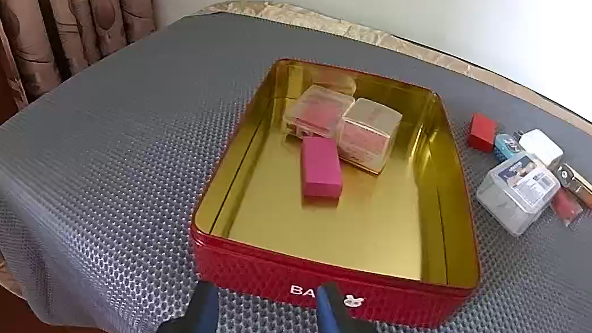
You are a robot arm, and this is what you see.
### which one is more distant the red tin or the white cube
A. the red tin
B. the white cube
B.

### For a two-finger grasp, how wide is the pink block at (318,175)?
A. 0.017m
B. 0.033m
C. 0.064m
B.

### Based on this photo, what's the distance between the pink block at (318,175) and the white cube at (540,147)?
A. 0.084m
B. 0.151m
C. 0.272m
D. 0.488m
C.

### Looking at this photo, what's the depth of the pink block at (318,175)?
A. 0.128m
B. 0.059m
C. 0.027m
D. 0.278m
D.

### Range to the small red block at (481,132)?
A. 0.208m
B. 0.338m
B.

